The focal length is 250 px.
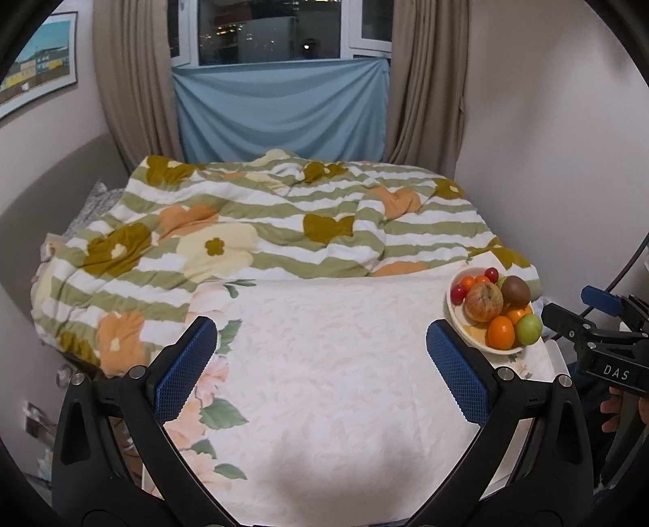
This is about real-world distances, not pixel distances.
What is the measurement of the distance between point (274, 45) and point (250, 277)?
1317 mm

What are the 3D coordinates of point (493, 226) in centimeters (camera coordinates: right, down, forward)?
(86.0, -11.2, 104.9)

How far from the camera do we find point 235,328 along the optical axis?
1.233 ft

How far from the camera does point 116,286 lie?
0.63 m

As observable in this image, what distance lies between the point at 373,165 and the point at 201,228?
3.135 ft

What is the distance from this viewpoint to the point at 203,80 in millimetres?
1122

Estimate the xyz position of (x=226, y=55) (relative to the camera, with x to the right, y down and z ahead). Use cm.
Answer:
(-56.9, -114.4, 107.1)

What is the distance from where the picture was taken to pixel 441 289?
44.0 cm

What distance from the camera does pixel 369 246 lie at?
0.72m

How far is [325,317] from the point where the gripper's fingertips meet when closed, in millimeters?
279

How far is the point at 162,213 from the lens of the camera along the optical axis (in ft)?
2.67

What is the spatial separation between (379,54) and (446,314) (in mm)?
1462

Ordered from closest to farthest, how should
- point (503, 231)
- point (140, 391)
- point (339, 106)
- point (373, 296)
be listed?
point (140, 391) → point (373, 296) → point (503, 231) → point (339, 106)

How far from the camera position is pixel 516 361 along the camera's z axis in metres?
0.30

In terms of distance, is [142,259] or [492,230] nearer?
[142,259]

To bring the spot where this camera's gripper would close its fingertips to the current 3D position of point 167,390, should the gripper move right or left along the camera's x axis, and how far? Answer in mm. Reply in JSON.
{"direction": "left", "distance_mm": 50}

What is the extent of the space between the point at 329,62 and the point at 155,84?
99.8 centimetres

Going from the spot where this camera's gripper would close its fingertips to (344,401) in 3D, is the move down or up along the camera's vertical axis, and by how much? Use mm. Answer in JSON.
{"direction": "down", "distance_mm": 173}

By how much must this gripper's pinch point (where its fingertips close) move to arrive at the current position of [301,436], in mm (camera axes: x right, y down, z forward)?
(-26, 206, 122)

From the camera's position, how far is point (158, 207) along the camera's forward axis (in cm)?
85.3

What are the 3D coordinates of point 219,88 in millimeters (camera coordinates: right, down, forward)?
(-621, -955, 1183)

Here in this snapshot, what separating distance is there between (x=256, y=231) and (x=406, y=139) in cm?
105.5

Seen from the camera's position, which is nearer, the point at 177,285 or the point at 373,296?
the point at 373,296

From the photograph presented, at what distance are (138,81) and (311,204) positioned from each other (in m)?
1.24

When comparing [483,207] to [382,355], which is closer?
[382,355]

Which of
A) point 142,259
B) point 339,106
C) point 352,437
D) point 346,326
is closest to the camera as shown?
point 352,437

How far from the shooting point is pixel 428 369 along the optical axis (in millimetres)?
321
